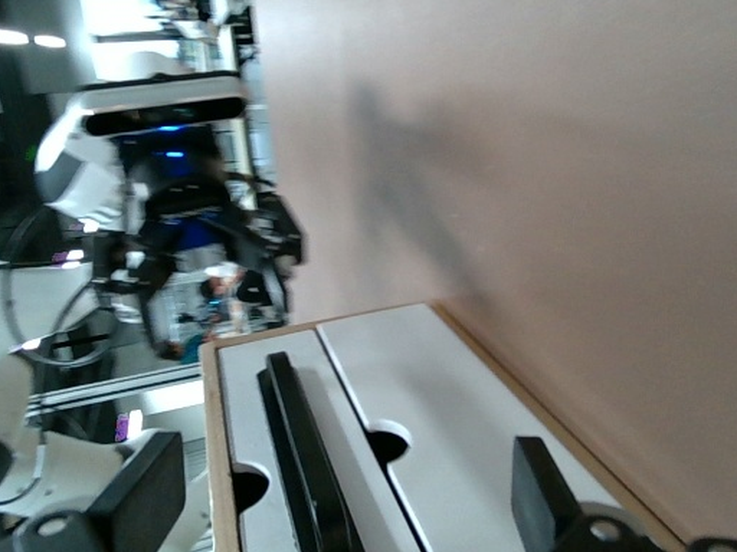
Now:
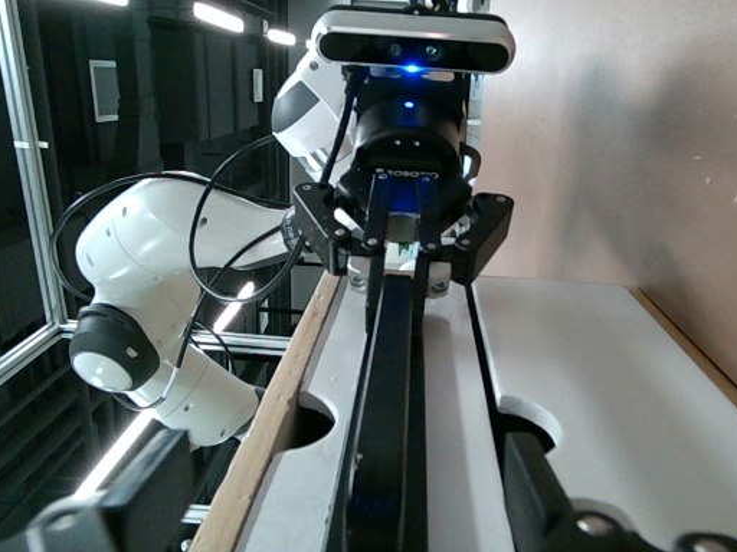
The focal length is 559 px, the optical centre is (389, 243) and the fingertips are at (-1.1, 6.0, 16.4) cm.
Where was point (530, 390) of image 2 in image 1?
[384, 410]
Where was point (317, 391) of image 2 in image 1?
[244, 459]
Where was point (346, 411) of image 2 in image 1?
[273, 467]
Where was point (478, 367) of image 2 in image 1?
[347, 403]
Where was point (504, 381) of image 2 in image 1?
[366, 408]
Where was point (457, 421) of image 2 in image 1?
[347, 447]
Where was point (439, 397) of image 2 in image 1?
[329, 433]
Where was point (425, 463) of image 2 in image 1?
[334, 486]
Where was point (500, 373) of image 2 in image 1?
[361, 403]
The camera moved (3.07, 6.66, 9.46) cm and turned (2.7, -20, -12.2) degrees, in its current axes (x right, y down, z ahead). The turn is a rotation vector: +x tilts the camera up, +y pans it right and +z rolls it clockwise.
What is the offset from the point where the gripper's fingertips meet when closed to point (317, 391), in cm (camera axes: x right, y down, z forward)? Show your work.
Match in image 1: (244, 459)
Lens distortion: small
With the camera's turn undone = (244, 459) rotated by (-2.7, 20, 12.2) degrees = (396, 466)
Disparity in x = 396 - 317 = 79 px
Pixels from centre = 396 - 389 = 7 px
Depth = (focal length · move right - pixels from centre · move ahead) / disparity = (559 · 3.07 - 7 · 9.46) / 79 = (1716.13 - 66.22) / 79 = 1649.91 / 79 = 20.9 cm
Right of the camera = (x - centre x) · depth / focal length = (317 - 389) · 20.9 / 559 = -2.7 cm
Down from the camera = (y - centre y) · depth / focal length = (391 - 243) · 20.9 / 559 = 5.5 cm
From the fingertips = (right, down, depth) - fingertips = (-2.7, 5.5, 20.9) - (-1.1, 6.0, 16.4) = (-1.6, -0.5, 4.5) cm
Between the fingers? no
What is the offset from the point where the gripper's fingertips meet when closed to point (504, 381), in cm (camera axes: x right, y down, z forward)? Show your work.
Match in image 1: (366, 408)
Lens distortion: small
With the camera's turn undone = (366, 408) rotated by (-2.7, 20, 12.2) degrees = (526, 456)
Disparity in y = 456 - 381 = 75 px
Pixels from centre = 456 - 243 = 213 px
Depth = (focal length · move down - pixels from centre · move ahead) / disparity = (559 · 6.66 - 213 · 9.46) / 75 = (3722.94 - 2014.98) / 75 = 1707.96 / 75 = 22.8 cm
Right of the camera = (x - centre x) · depth / focal length = (504 - 389) · 22.8 / 559 = 4.7 cm
Down from the camera = (y - centre y) · depth / focal length = (381 - 243) · 22.8 / 559 = 5.6 cm
From the fingertips = (right, down, depth) - fingertips = (4.7, 5.6, 22.8) - (-1.1, 6.0, 16.4) = (5.8, -0.4, 6.4) cm
Between the fingers? no
